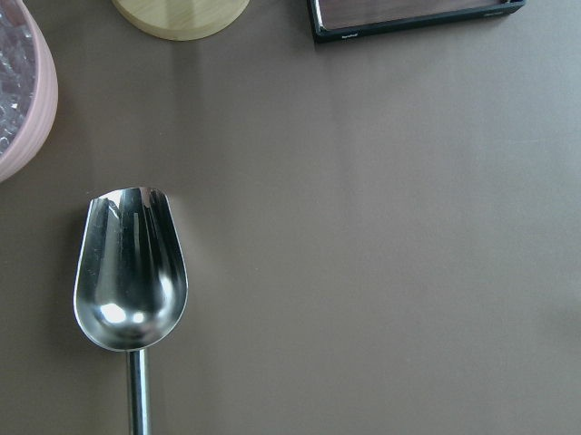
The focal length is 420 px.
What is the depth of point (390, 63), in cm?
41.5
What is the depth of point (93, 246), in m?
0.374
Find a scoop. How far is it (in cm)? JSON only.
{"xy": [132, 281], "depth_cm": 37.6}
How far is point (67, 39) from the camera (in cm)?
40.2
